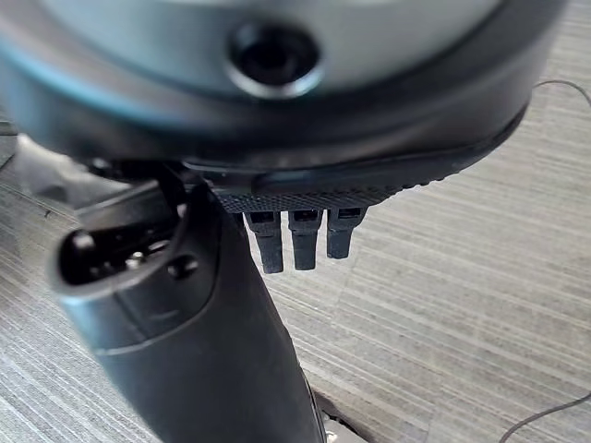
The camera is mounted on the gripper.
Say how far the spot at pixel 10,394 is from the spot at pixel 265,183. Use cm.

112.7

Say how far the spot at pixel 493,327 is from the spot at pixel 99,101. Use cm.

74.2

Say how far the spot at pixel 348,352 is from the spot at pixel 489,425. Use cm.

29.2

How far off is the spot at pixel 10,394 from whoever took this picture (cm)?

74.5

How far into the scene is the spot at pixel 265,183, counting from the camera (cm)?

6.9

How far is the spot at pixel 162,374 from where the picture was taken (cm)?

6.4

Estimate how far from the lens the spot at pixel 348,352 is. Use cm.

61.2

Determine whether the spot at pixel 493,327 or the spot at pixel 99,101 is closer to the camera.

spot at pixel 99,101

